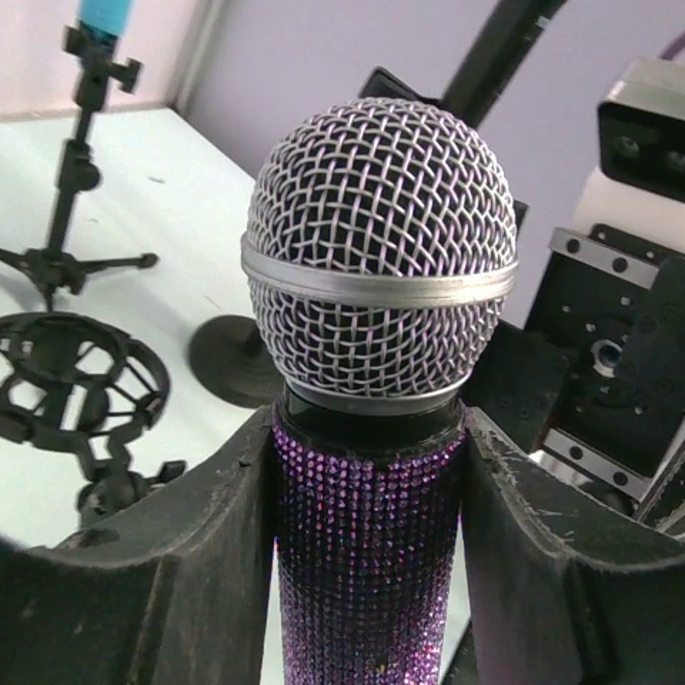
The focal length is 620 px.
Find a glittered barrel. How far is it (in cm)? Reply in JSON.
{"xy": [370, 500], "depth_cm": 11.0}
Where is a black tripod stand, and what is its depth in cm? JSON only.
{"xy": [50, 267], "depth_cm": 50.9}
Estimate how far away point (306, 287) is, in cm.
9.5
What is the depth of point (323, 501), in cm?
11.2
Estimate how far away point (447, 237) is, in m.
0.10
